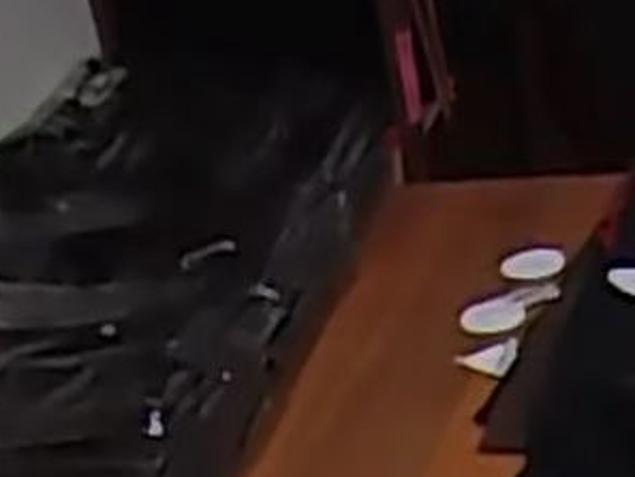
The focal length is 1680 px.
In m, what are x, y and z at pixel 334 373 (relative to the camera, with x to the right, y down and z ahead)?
(0.014, 0.109, 1.367)

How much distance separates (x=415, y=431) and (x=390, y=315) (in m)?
0.19

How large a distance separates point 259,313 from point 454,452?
0.668 feet

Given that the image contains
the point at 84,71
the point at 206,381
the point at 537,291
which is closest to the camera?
the point at 206,381

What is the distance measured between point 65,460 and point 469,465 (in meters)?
0.31

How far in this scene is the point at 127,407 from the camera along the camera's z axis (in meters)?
1.16

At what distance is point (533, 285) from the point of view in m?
1.55

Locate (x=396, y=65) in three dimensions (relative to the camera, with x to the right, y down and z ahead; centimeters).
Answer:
(7.7, -16.7, 164.0)

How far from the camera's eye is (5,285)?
1.40 m

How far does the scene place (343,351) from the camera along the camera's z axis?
139.0cm

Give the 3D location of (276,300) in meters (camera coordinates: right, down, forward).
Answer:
(-0.032, 0.050, 1.353)

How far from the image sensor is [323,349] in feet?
4.57

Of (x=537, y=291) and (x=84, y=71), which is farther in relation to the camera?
(x=84, y=71)

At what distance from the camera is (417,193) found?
67.33 inches

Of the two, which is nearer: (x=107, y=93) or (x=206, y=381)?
(x=206, y=381)

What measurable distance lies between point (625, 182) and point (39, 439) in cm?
68.7

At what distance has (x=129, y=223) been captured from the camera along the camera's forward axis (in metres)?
1.49

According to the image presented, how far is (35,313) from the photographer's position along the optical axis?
1322 mm

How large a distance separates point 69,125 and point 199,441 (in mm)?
452

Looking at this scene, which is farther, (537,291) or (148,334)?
(537,291)

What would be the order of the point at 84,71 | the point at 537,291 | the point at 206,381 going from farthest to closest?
1. the point at 84,71
2. the point at 537,291
3. the point at 206,381

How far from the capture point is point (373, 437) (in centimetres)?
129.0

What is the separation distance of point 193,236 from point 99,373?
10.43 inches
